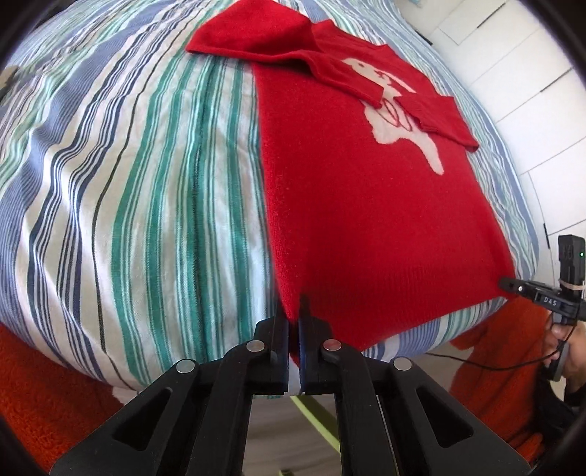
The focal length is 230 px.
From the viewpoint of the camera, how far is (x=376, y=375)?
68 mm

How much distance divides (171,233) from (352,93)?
0.744 ft

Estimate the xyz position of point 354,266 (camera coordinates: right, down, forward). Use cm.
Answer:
(4.1, 1.5, 14.2)

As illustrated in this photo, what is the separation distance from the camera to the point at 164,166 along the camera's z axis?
0.417 ft

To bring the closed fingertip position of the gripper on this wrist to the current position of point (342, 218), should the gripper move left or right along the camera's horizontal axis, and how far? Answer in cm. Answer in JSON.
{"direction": "right", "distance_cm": 3.5}

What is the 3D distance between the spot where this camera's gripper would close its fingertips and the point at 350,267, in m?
0.044

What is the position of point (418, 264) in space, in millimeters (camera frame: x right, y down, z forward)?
(102, 17, 161)

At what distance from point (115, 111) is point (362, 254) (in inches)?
9.01

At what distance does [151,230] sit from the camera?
0.113 meters

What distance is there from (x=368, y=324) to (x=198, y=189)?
139mm

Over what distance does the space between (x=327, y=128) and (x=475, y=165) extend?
35.1 cm

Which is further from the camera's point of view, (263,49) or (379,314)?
(263,49)

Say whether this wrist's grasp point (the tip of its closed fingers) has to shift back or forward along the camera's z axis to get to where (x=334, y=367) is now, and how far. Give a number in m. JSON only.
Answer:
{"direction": "back", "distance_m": 0.058}

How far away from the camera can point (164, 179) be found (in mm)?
125

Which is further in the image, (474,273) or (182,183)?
(474,273)

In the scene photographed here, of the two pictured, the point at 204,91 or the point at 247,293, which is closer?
the point at 247,293

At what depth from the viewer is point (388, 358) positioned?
14.8 cm

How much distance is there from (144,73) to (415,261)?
30.2 centimetres

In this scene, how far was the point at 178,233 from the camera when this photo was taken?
11.9cm

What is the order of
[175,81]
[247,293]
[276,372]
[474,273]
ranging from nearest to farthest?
[276,372] < [247,293] < [175,81] < [474,273]

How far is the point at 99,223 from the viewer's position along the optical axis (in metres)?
0.101

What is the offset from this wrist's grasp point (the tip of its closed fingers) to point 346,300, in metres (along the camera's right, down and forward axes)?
(0.035, 0.001, 0.004)

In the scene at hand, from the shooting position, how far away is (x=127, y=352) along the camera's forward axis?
0.305 ft

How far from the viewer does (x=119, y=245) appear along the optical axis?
10.4 cm

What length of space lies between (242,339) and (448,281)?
0.598 feet

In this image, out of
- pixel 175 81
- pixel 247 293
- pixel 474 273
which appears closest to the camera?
pixel 247 293

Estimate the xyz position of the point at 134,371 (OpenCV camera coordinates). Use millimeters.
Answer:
(-90, 74, 93)
